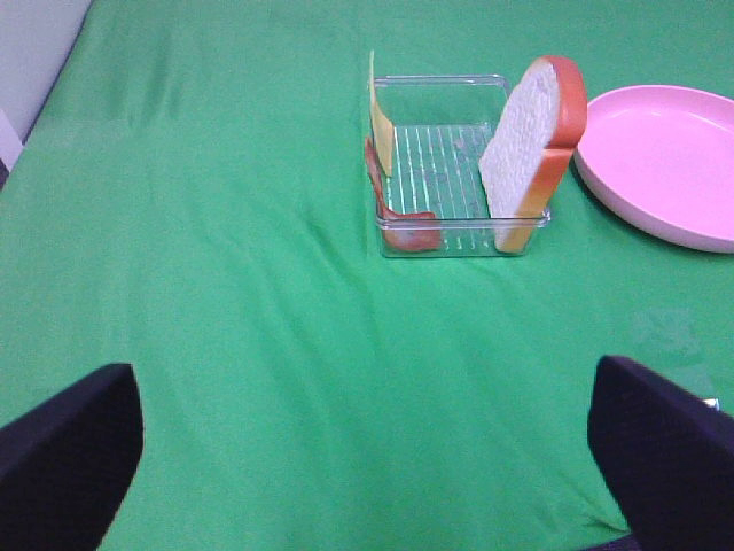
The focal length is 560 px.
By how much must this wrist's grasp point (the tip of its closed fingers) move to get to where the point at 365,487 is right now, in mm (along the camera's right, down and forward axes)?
(0, 111, 223)

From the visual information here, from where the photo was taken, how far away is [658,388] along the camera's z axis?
0.101m

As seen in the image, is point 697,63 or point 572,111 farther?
point 697,63

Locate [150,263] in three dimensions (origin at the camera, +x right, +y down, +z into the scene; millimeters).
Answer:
(-169, 10, 449)

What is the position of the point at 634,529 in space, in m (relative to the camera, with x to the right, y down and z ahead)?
(0.050, 0.052, 0.106)

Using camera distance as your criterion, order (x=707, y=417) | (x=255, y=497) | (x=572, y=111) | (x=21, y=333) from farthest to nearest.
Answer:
(x=21, y=333) > (x=572, y=111) > (x=255, y=497) > (x=707, y=417)

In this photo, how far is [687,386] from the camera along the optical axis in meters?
0.392

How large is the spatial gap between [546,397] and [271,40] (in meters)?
0.497

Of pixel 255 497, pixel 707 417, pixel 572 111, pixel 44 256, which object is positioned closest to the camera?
pixel 707 417

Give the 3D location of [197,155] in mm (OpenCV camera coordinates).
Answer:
(-156, -89, 531)

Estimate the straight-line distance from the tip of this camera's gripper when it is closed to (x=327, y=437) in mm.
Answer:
258

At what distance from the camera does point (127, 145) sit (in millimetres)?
538

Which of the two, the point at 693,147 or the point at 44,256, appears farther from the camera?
the point at 693,147

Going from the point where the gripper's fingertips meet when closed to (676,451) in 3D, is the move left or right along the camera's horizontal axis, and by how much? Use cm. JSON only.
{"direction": "right", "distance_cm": 5.1}

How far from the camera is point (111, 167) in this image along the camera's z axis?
0.518 meters

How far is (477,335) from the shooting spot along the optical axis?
0.413 metres

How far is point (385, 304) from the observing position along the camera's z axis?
0.429 meters

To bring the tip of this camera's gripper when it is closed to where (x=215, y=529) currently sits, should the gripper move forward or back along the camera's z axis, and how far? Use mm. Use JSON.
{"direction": "forward", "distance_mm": 207}

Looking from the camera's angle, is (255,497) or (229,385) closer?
(255,497)

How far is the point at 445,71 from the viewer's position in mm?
629

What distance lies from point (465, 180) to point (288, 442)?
0.923ft

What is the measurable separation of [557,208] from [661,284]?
0.338 ft

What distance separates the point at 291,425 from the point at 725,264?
36.7 cm

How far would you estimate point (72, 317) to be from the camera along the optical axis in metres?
0.415

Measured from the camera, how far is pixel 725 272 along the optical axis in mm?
458

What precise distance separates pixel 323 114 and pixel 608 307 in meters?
0.324

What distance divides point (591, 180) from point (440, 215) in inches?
5.34
